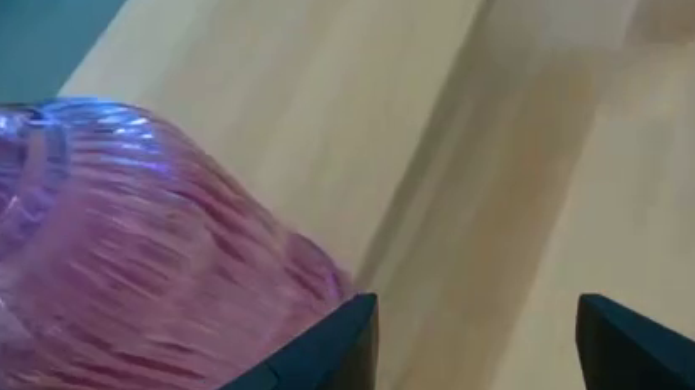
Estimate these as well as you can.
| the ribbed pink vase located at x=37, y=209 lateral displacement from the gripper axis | Left 0.103 metres. |
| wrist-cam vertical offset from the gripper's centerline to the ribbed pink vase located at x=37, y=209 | Up 0.014 metres. |
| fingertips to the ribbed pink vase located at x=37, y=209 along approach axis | 0.026 metres. |
